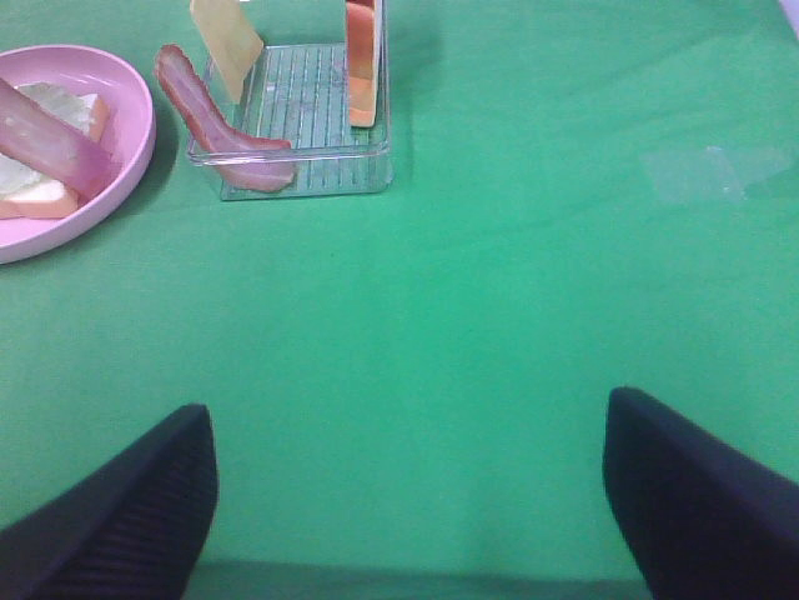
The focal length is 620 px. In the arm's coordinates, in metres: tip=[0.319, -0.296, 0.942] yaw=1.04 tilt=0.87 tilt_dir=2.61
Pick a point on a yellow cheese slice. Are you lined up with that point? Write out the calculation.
Yellow cheese slice: at (234, 44)
Spot straight below the gripper: (387, 550)
Error right in the image ≈ -0.117 m
Error up in the image ≈ 0.356 m
Image right, in the arm's axes = (cos(yaw), sin(yaw)) = (cos(1.04), sin(1.04)) = (0.506, 0.862)
Image up, in the arm's axes = (-sin(yaw), cos(yaw)) = (-0.862, 0.506)
Move = error right × image right + error up × image up = -0.117 × (0.506, 0.862) + 0.356 × (-0.862, 0.506) = (-0.366, 0.079) m
Target = tip + move = (0.319, -0.296) + (-0.366, 0.079) = (-0.047, -0.217) m
Length of the move = √((-0.366)² + 0.079²) = 0.374 m
Lined up (within 0.02 m)? 0.374 ≥ 0.02, so no
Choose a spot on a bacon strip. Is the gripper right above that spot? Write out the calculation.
Bacon strip: at (34, 138)
Spot straight below the gripper: (387, 550)
Error right in the image ≈ -0.232 m
Error up in the image ≈ 0.250 m
Image right, in the arm's axes = (cos(yaw), sin(yaw)) = (cos(1.04), sin(1.04)) = (0.506, 0.862)
Image up, in the arm's axes = (-sin(yaw), cos(yaw)) = (-0.862, 0.506)
Move = error right × image right + error up × image up = -0.232 × (0.506, 0.862) + 0.250 × (-0.862, 0.506) = (-0.333, -0.073) m
Target = tip + move = (0.319, -0.296) + (-0.333, -0.073) = (-0.014, -0.369) m
Length of the move = √((-0.333)² + (-0.073)²) = 0.341 m
Lined up (within 0.02 m)? 0.341 ≥ 0.02, so no
